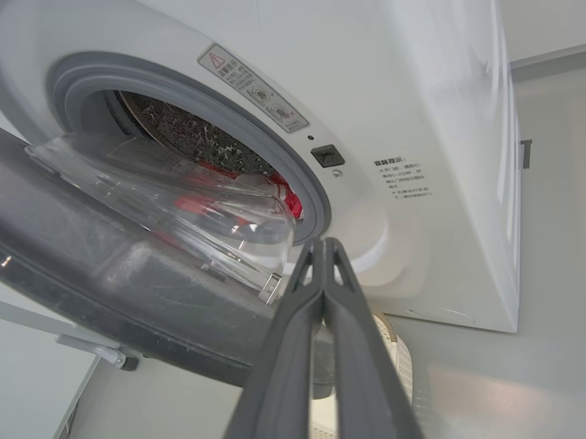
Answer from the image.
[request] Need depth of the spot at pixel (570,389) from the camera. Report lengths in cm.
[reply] 34.2 centimeters.
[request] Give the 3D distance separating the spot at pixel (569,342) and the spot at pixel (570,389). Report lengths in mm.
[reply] ~64 millimeters
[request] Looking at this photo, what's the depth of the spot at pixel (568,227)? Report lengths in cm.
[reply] The camera is 46.1 centimeters from the spot at pixel (568,227).
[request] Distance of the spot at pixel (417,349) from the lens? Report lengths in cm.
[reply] I'd say 49.4 centimeters.
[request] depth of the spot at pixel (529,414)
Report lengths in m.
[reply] The spot at pixel (529,414) sits about 0.353 meters away.
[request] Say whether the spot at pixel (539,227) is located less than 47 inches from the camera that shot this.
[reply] yep
